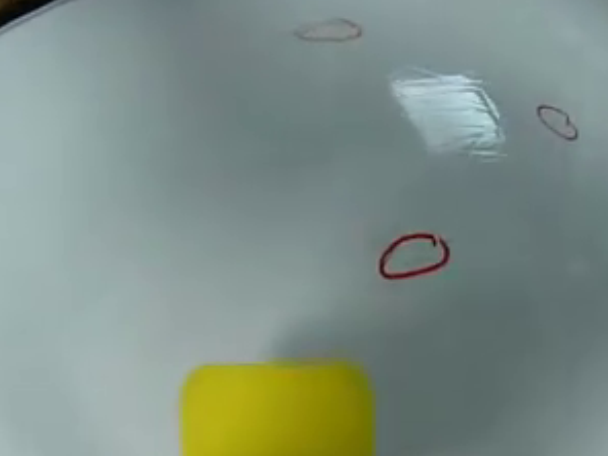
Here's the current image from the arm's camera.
(1) So how far away from us is point (561, 426) in this picture? Answer in metres. No need to be exact.
Solution: 0.17 m
(2) Estimate depth: point (175, 173). Answer in metres. No need to be exact.
Solution: 0.22 m
(3) depth check: point (498, 263) vs point (23, 107), which is farther
Solution: point (23, 107)
